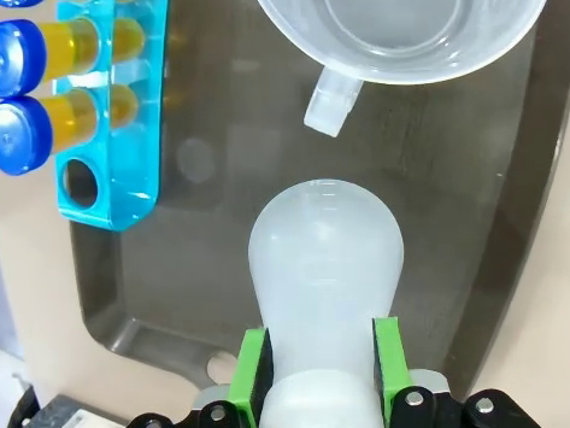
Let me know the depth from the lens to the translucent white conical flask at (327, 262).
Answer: 17.5 centimetres
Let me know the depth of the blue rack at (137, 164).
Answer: 24.7 centimetres
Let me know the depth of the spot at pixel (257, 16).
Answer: 23.0 centimetres
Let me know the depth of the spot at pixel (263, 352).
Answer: 13.3 centimetres
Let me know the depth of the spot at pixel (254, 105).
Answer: 24.8 centimetres
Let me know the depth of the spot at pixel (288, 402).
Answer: 11.1 centimetres
